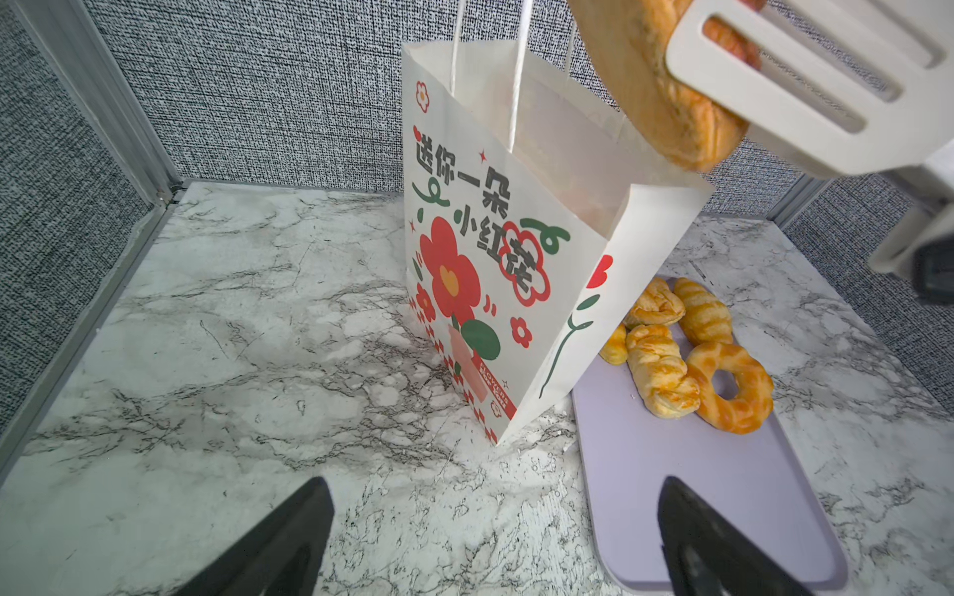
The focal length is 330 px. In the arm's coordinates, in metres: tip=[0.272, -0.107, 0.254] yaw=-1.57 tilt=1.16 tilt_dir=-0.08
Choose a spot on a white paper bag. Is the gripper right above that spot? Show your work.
White paper bag: pixel (544, 230)
Going straight down, the gripper lands at: (434, 567)
Offset right in the picture ~ 0.030 m
Offset up in the picture ~ 0.116 m
Picture right, in the arm's axes = (cos(yaw), sin(yaw)) = (cos(-1.57), sin(-1.57)) = (0.001, -1.000)
Picture up, in the arm's axes = (-sin(yaw), cos(yaw)) = (1.000, 0.001)
Move = offset right * picture right + offset up * picture up = 0.030 * (0.001, -1.000) + 0.116 * (1.000, 0.001) = (0.116, -0.030) m
New position = tip + move = (0.272, -0.107) + (0.116, -0.030) = (0.388, -0.137) m
Length of the move = sqrt(0.116**2 + (-0.030)**2) = 0.120 m
Lined up (within 0.02 m)? 0.120 >= 0.02, so no
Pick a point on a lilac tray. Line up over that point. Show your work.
Lilac tray: pixel (743, 473)
Going straight down, the gripper lands at: (434, 567)
Offset right in the picture ~ 0.342 m
Offset up in the picture ~ 0.080 m
Picture right, in the arm's axes = (cos(yaw), sin(yaw)) = (cos(-1.57), sin(-1.57)) = (0.001, -1.000)
Picture up, in the arm's axes = (-sin(yaw), cos(yaw)) = (1.000, 0.001)
Move = offset right * picture right + offset up * picture up = 0.342 * (0.001, -1.000) + 0.080 * (1.000, 0.001) = (0.080, -0.342) m
New position = tip + move = (0.272, -0.107) + (0.080, -0.342) = (0.352, -0.449) m
Length of the move = sqrt(0.080**2 + (-0.342)**2) = 0.351 m
Lined up before moving (within 0.02 m)? 0.351 >= 0.02, so no
